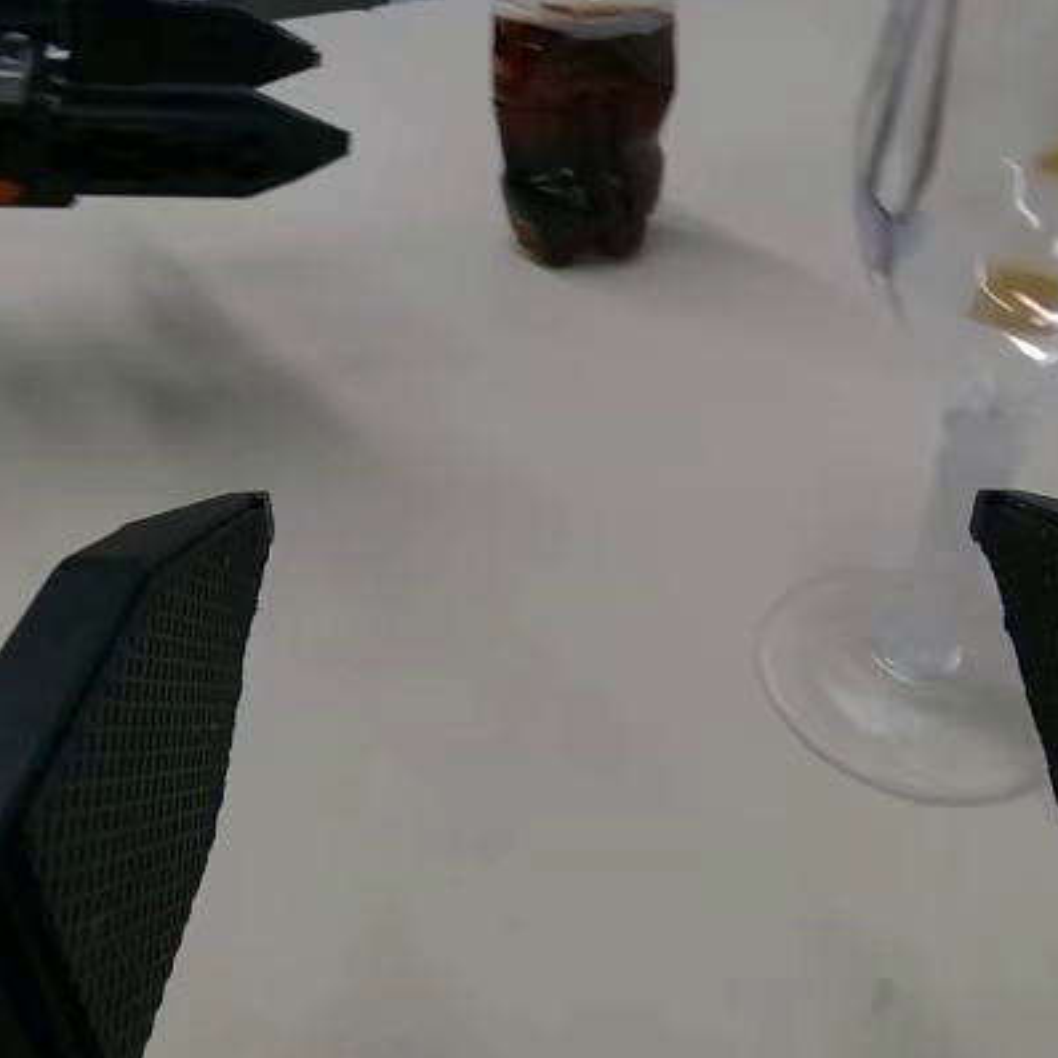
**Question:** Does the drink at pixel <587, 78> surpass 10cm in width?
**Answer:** No

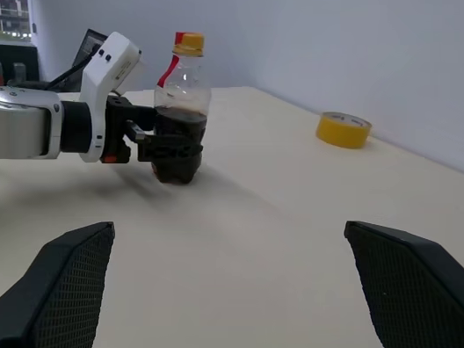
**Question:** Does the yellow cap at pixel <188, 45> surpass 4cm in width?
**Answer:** No

